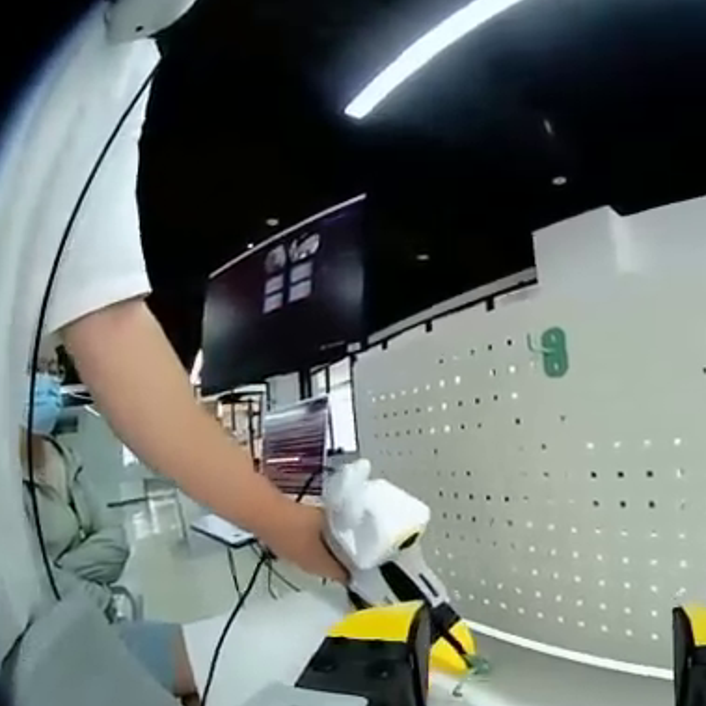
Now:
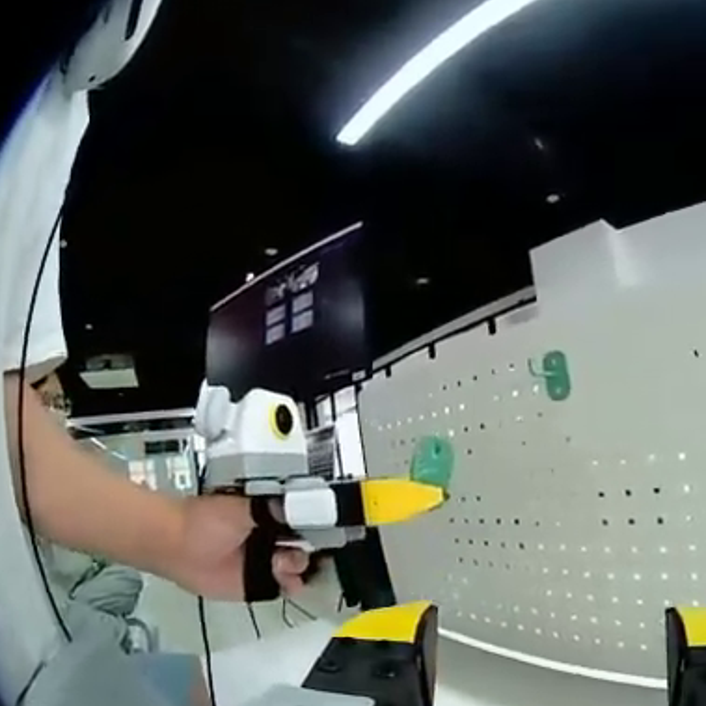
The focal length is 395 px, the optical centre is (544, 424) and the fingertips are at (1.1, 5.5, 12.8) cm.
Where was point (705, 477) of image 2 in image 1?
[699, 464]
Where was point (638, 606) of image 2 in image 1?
[624, 590]
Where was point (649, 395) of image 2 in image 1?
[646, 378]
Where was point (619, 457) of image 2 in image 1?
[613, 439]
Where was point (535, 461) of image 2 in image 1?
[528, 437]
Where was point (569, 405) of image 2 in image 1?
[565, 382]
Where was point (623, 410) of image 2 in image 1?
[619, 392]
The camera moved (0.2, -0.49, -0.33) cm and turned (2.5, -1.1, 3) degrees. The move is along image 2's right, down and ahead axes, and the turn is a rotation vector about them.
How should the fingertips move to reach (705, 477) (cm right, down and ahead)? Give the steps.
Same point in image 1: (699, 464)
Lens distortion: small
With the camera's turn undone = (699, 464) rotated by (-2.5, 1.1, -3) degrees = (711, 473)
Parallax in x = 711 - 705 = 6 px, too small to triangulate
Depth by eye: about 28.9 cm
Right of the camera: about 12.5 cm
Down from the camera: about 4.2 cm
Offset = (right, down, depth) - fingertips = (12.5, 4.2, 28.9) - (1.1, 5.5, 12.8) = (11.4, -1.3, 16.1) cm
Is that point where the fingertips would close? no
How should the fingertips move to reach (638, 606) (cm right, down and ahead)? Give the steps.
Same point in image 1: (624, 590)
Lens distortion: too large to triangulate
Depth by eye: about 32.7 cm
Right of the camera: about 8.5 cm
Down from the camera: about 16.6 cm
Offset = (right, down, depth) - fingertips = (8.5, 16.6, 32.7) - (1.1, 5.5, 12.8) = (7.4, 11.1, 19.9) cm
Is that point where the fingertips would close? no
